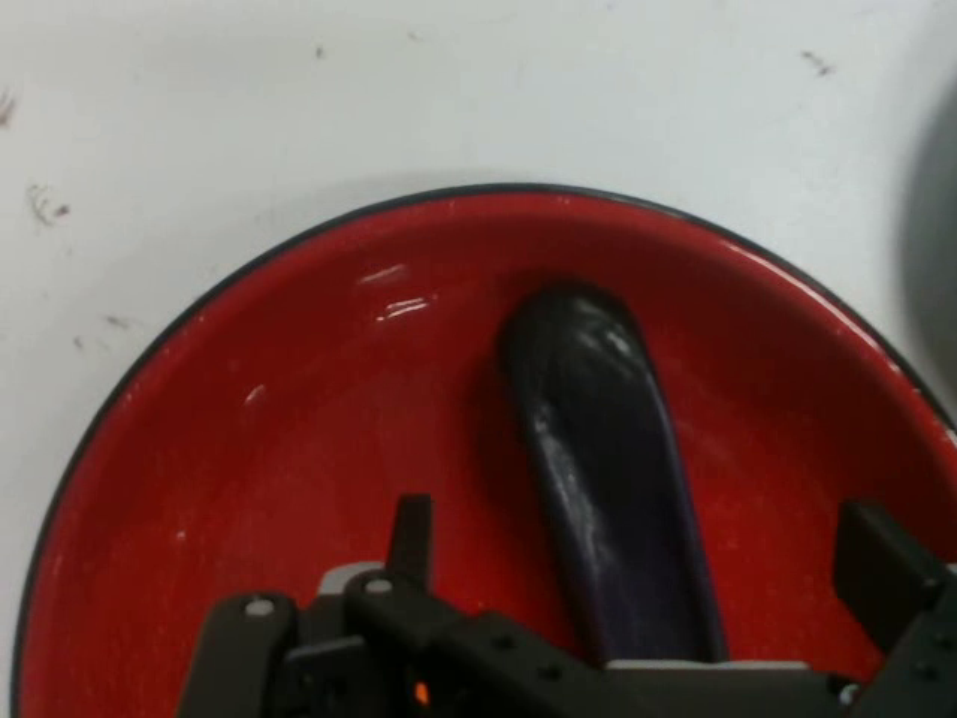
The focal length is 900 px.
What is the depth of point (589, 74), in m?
0.280
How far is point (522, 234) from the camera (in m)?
0.242
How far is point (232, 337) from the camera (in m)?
0.241
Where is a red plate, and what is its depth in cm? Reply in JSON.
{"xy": [223, 477], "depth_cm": 25.4}
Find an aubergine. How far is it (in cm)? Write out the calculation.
Location: (606, 465)
Endpoints: (543, 500), (681, 461)
Apparent size = √((681 - 543)² + (500 - 461)²) = 143 px
Real size ≈ 3.5 cm
Depth = focal length · real size / apparent size = 900 · 3.5 / 143 = 22.0 cm
